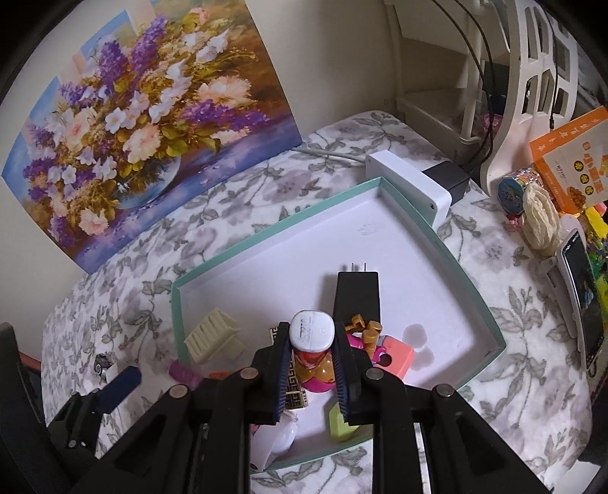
Measured from the camera, the farther of the spot at [365, 100] and the floral painting at [144, 125] is the spot at [365, 100].
The distance of the glue stick at [312, 331] from the white box at [409, 179] is about 20 centimeters.
Between the shallow teal-rimmed tray at [418, 266] and the desk at [236, 198], the more distant from the lens is the desk.
The range from the camera to the white box at [409, 179] is 22 centimeters.
The distance separating the spot at [296, 252] and the shallow teal-rimmed tray at [418, 266] is roughly 14 centimeters.
